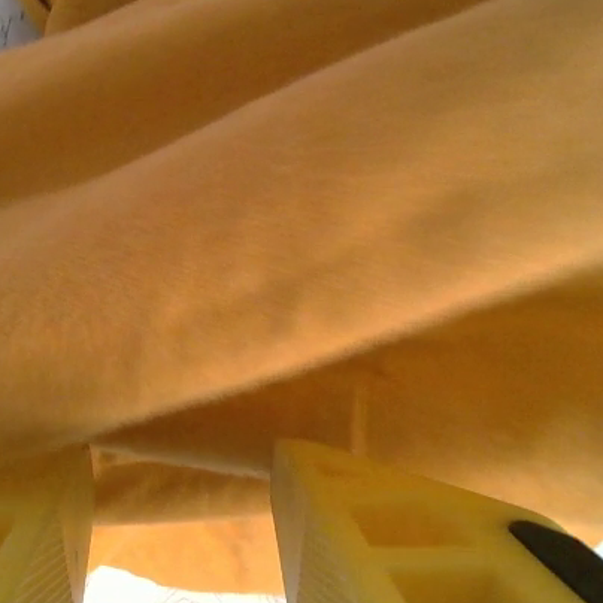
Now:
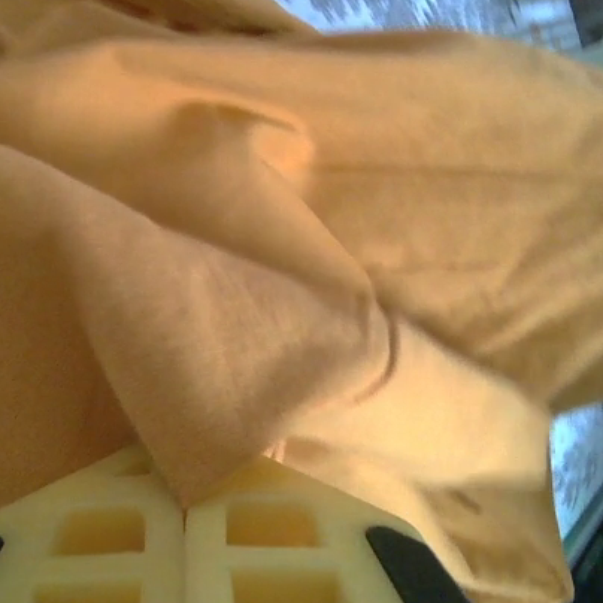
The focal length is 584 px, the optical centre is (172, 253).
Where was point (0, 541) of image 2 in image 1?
on the gripper
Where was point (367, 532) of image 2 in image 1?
on the gripper
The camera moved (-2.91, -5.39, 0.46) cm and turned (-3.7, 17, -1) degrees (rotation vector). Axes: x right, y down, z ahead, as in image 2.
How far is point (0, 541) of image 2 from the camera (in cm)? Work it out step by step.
Same point in image 1: it moves with the camera, so can't triangulate
Depth ≈ 6.2 cm
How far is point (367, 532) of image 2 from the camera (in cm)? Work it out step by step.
Same point in image 1: it moves with the camera, so can't triangulate
Depth ≈ 6.2 cm
